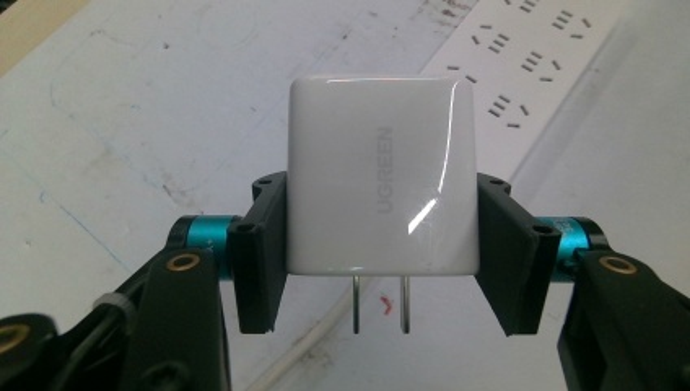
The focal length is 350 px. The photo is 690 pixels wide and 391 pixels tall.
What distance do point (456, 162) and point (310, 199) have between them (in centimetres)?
4.0

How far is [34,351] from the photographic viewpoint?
0.173 ft

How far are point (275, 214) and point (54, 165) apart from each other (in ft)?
0.89

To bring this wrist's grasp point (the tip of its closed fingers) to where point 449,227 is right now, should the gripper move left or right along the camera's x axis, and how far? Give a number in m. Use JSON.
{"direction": "right", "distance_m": 0.017}

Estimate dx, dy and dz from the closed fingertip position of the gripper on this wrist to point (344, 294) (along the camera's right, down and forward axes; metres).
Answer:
(-0.010, 0.055, 0.111)

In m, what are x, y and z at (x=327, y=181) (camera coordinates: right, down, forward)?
(-0.005, -0.004, 0.092)

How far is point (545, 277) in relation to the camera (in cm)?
7.5

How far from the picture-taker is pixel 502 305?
8.4cm

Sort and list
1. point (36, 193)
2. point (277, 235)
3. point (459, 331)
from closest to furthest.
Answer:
point (277, 235)
point (459, 331)
point (36, 193)

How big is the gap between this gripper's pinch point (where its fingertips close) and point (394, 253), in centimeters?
2.5

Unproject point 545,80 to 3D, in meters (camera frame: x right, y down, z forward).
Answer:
(0.133, -0.076, 0.232)

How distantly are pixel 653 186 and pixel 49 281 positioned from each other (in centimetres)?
41.2

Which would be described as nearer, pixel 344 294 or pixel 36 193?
pixel 344 294

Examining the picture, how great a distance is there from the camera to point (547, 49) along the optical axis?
23.7cm

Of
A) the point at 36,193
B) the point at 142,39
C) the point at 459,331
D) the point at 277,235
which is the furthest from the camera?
the point at 142,39

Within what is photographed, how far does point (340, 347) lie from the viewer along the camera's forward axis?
0.707ft

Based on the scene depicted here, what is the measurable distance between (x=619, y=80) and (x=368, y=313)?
0.815 ft

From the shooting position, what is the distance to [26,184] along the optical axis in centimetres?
26.0

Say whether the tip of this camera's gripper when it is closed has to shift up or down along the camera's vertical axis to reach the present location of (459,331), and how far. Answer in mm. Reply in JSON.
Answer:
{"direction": "down", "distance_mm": 75}

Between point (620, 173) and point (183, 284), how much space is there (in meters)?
0.28

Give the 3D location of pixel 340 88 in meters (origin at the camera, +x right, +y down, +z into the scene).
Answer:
(-0.001, -0.029, 0.095)

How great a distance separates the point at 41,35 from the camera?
0.986ft

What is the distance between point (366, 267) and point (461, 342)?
15.6 cm

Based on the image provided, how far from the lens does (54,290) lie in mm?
236

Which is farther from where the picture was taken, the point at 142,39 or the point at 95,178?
the point at 142,39

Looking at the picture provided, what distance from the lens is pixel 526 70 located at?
0.23m
